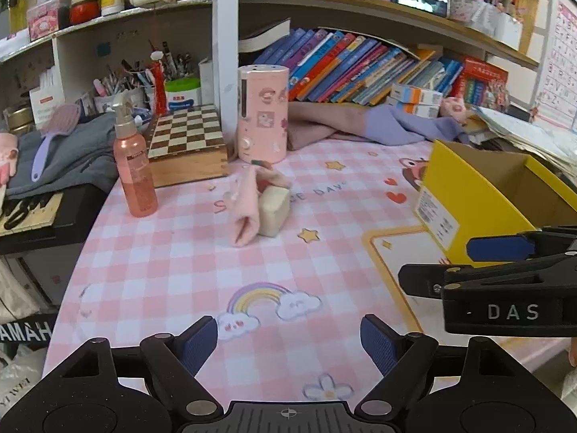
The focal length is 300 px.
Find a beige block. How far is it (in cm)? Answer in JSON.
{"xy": [274, 211], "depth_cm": 33.0}
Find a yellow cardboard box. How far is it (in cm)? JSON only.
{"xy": [485, 196], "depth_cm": 26.7}
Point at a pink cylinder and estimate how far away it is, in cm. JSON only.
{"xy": [263, 114], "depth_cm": 42.6}
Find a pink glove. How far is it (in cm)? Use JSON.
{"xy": [245, 204], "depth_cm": 30.7}
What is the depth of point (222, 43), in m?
0.47
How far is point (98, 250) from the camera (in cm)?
31.8
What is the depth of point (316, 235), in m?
0.36
